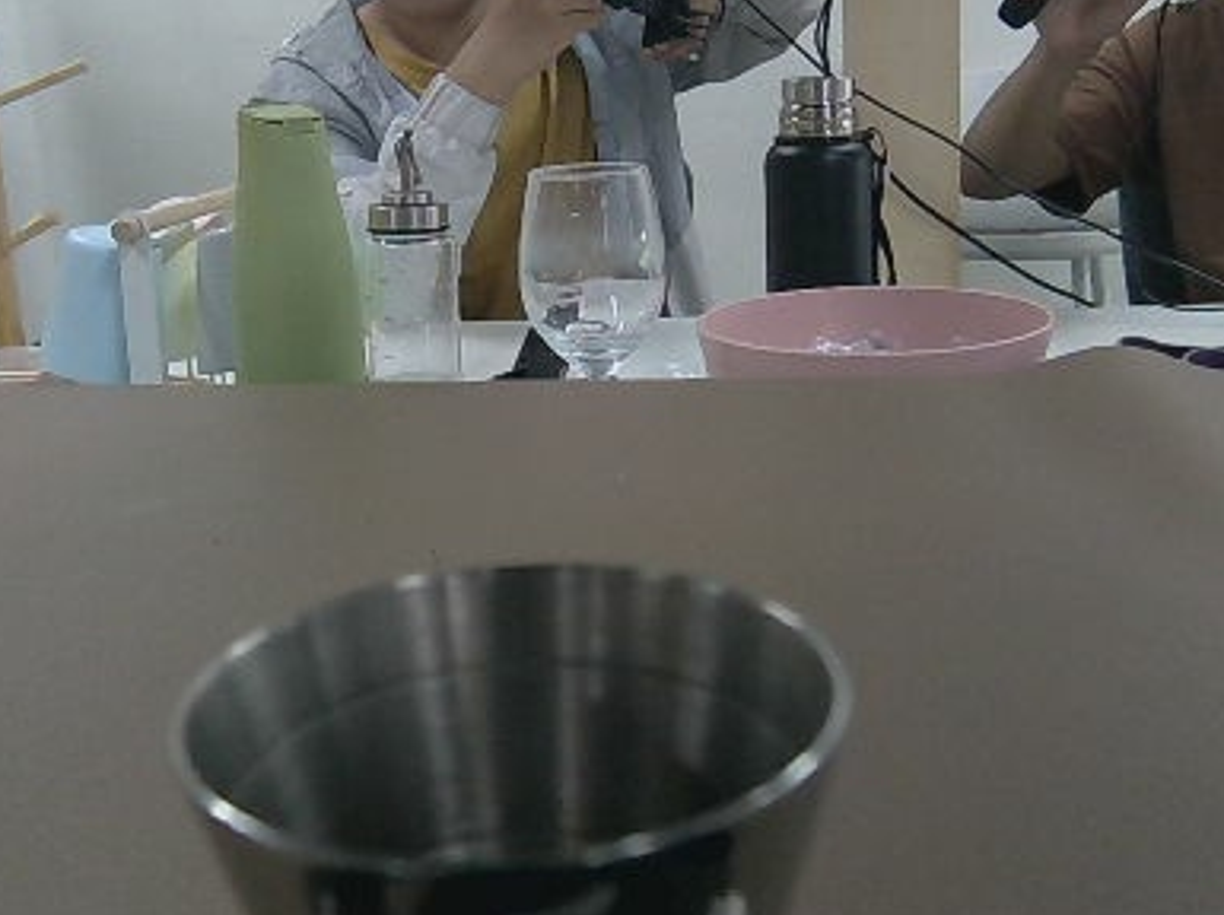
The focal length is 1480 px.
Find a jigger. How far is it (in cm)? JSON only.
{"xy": [507, 799], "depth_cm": 12.6}
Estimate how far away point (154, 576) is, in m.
0.474
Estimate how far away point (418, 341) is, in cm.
94.0
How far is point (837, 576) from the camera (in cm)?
44.0
